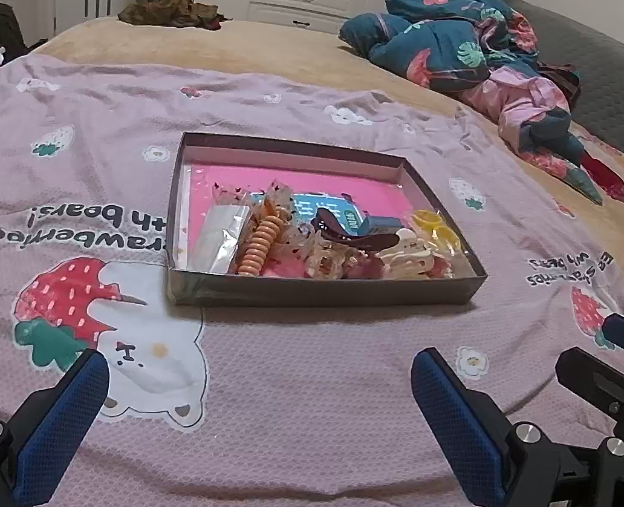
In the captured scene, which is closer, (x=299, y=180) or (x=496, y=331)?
(x=496, y=331)

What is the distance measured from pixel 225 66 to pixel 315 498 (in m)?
0.874

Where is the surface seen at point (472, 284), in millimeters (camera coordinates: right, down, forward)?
(163, 31, 350)

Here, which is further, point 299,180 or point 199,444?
point 299,180

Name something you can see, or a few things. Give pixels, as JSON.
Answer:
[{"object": "blue printed card", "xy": [345, 213]}]

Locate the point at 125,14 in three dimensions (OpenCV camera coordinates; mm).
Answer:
(-699, -957, 1111)

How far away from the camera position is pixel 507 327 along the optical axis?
0.346 m

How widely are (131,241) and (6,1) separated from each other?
9.436 ft

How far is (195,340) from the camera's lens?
253 millimetres

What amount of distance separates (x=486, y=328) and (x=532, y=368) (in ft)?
0.214

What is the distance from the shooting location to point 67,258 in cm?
27.0

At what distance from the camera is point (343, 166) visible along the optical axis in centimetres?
48.5

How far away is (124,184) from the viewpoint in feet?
1.144

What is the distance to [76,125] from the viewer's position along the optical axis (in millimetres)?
413

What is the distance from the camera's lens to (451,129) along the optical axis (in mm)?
791

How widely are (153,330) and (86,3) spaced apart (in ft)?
11.212

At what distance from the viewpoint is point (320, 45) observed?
4.324ft

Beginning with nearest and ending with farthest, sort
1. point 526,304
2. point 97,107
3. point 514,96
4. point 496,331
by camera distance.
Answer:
point 496,331
point 526,304
point 97,107
point 514,96
